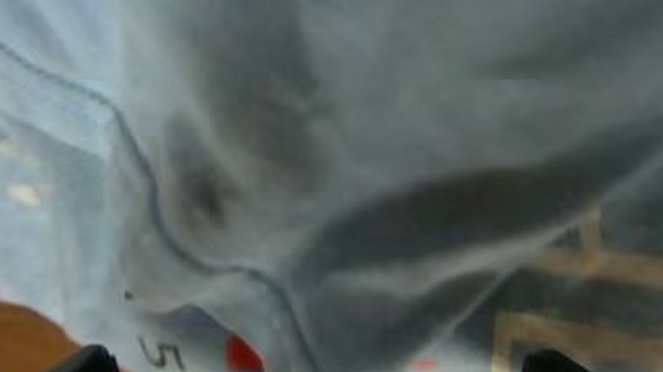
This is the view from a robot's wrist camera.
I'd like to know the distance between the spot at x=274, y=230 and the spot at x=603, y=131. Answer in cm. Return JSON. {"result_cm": 7.1}
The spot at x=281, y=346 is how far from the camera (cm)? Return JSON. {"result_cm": 13.8}
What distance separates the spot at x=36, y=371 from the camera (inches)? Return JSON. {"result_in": 9.1}
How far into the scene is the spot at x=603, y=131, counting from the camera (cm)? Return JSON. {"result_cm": 11.2}
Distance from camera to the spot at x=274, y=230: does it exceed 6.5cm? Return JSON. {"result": true}
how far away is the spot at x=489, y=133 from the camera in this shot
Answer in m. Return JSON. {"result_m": 0.117}
